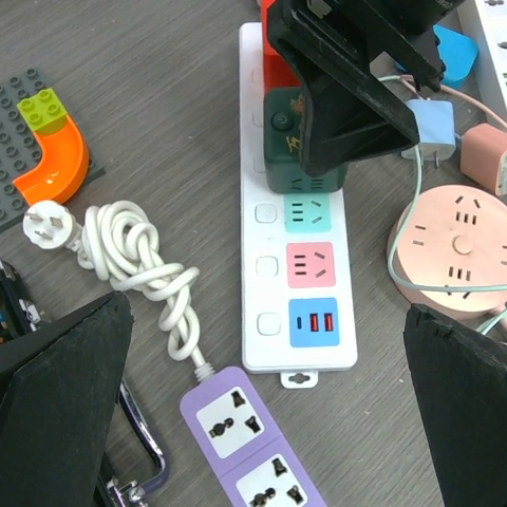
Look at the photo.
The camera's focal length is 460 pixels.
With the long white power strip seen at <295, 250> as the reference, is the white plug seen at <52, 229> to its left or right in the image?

left

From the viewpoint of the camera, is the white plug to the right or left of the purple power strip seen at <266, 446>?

left

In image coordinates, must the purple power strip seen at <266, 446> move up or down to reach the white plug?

up

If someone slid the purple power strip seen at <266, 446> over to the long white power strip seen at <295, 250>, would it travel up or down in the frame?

up

